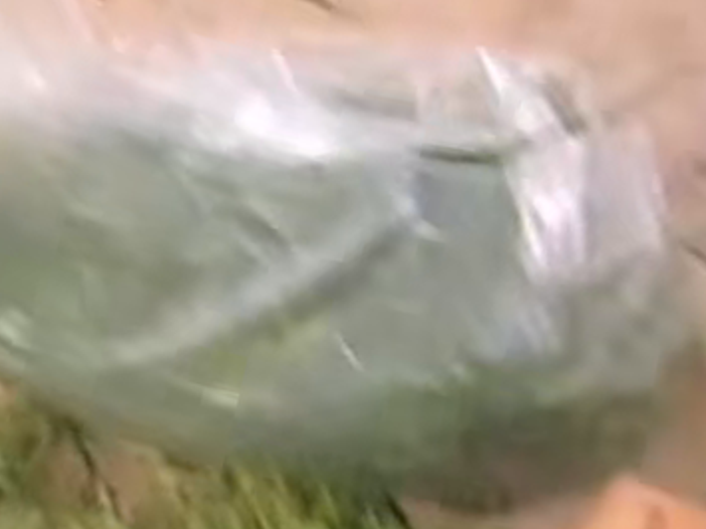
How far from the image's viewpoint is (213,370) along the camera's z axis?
99.5 centimetres

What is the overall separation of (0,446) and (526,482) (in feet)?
1.440

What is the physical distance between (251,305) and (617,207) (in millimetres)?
254

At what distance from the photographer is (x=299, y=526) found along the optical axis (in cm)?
108.2

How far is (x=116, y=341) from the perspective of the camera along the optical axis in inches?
39.85

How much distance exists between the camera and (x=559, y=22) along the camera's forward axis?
66.79 inches

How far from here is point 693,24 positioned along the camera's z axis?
1.646 m

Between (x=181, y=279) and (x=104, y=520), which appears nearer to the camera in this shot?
(x=181, y=279)

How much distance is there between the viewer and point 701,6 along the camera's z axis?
1663 mm

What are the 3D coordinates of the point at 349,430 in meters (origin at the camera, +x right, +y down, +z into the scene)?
(-0.003, 0.115, 0.989)

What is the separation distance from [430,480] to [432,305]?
0.163 meters

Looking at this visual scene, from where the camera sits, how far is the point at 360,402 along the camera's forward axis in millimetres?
972

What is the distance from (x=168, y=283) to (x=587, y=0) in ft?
2.878

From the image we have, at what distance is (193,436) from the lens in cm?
102.5

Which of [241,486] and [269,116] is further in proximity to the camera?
[241,486]

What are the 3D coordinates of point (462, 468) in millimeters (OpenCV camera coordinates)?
(77, 146, 1034)

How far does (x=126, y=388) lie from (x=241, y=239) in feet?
0.466

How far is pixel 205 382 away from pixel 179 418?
0.042 m

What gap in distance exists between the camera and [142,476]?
1.158 metres

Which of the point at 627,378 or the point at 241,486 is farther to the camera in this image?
the point at 241,486

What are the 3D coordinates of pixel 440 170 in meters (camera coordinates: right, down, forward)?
(0.062, -0.068, 1.021)
